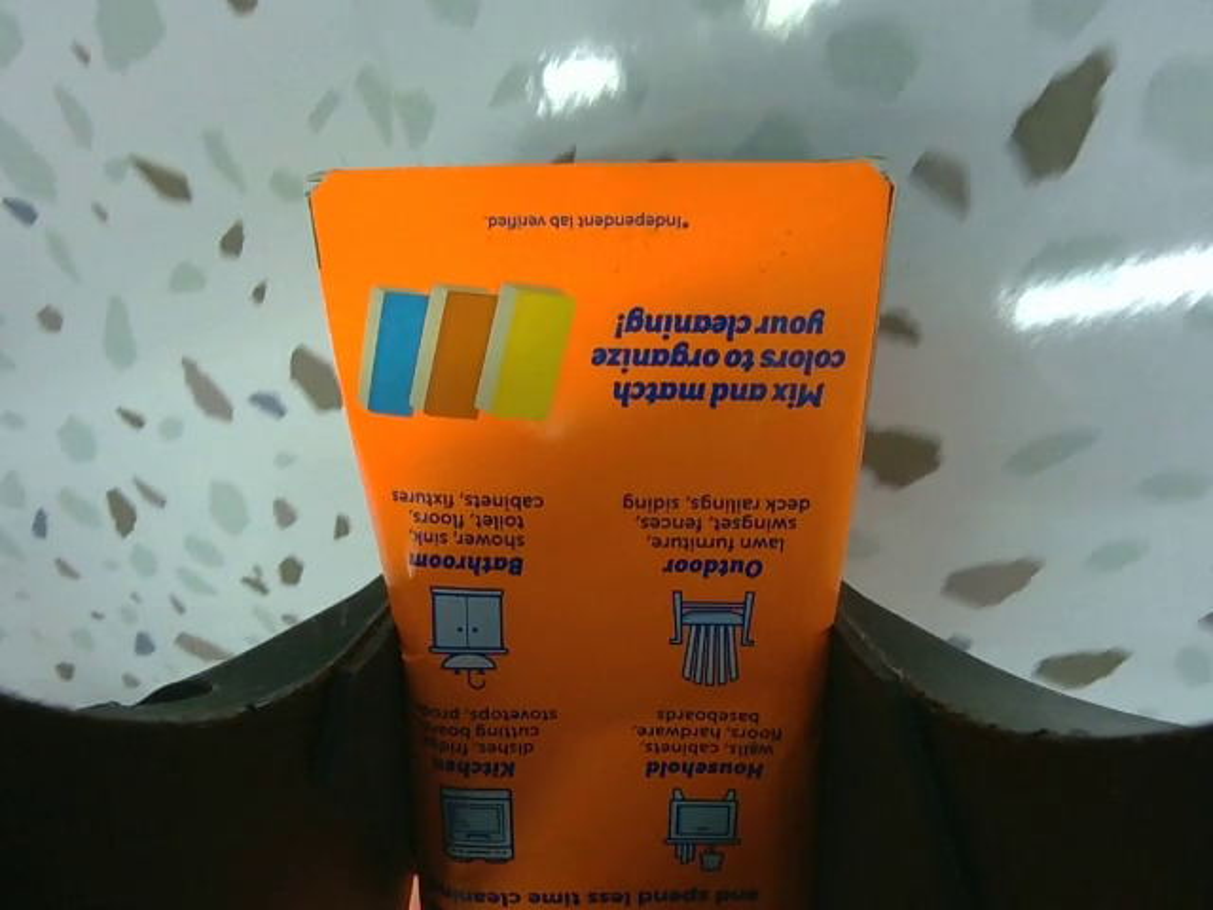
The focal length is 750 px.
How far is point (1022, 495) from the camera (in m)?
0.16
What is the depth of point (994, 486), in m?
0.16
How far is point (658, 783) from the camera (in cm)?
10.6
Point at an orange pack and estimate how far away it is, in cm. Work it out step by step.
Location: (603, 361)
Opposite edges: (378, 536), (846, 536)
Apparent size = 846 - 378 = 468 px
Physical size ~ 6.1 cm
Distance from the camera = focal length * physical size / apparent size = 750 * 6.1 / 468 = 9.8 cm
